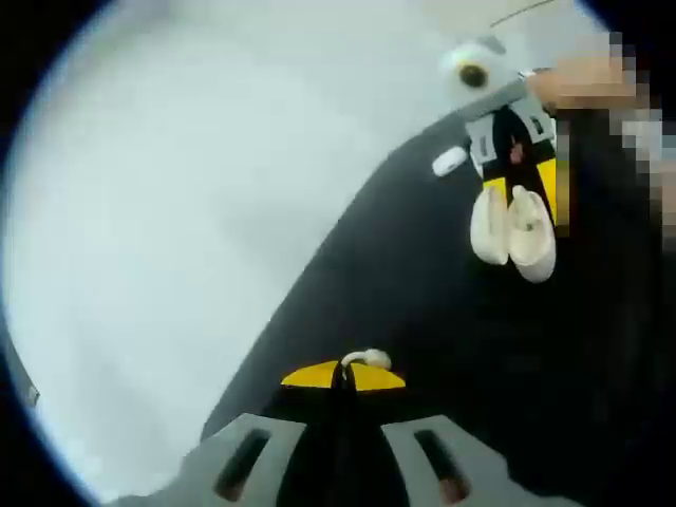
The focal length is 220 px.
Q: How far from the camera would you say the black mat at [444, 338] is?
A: It's 13.5 cm away.
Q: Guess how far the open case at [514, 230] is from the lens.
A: 10.4 cm from the camera.
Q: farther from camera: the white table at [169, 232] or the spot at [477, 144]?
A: Probably the white table at [169, 232].
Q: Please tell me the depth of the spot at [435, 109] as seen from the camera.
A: I'd say 54.4 cm.
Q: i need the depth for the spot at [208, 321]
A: Somewhere near 50.9 cm.
